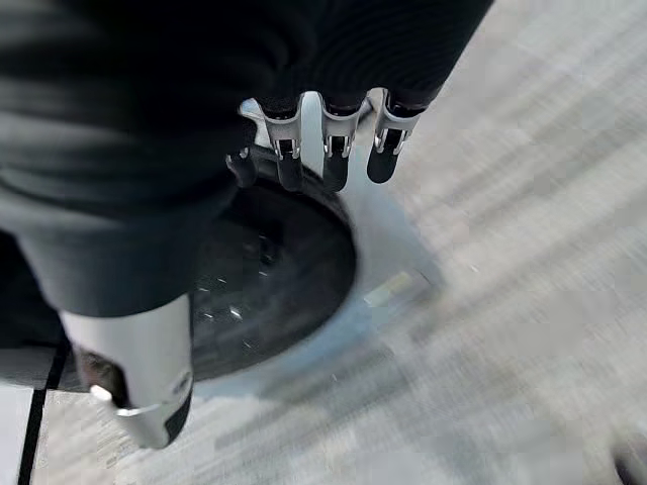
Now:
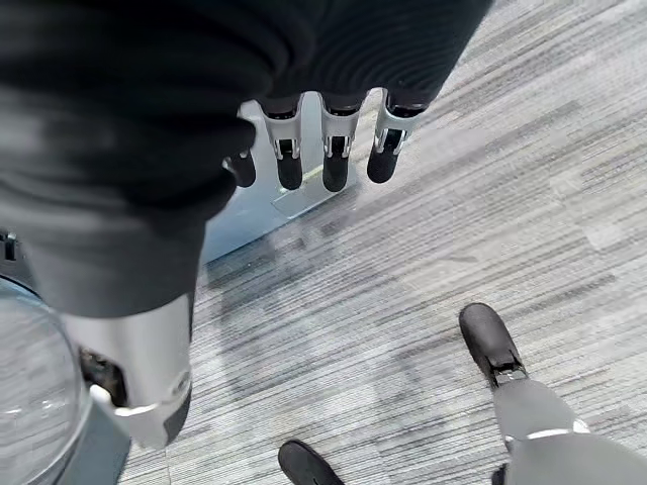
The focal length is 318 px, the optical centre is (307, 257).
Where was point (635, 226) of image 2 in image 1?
out of view
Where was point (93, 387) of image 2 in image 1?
on the gripper
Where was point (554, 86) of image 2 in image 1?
[640, 171]
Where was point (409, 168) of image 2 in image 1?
[492, 266]
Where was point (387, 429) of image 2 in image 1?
out of view
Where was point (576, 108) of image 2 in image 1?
out of view
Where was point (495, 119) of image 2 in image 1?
[581, 210]
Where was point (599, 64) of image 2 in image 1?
out of view
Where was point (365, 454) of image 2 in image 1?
out of view
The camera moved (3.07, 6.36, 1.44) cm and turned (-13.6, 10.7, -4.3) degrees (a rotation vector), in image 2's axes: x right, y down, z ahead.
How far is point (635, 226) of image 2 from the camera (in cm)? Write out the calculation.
Match in image 1: out of view, so can't triangulate
Depth by eye ≈ 48.9 cm
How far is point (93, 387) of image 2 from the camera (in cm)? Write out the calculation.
Match in image 1: it moves with the camera, so can't triangulate
Depth by eye ≈ 6.3 cm
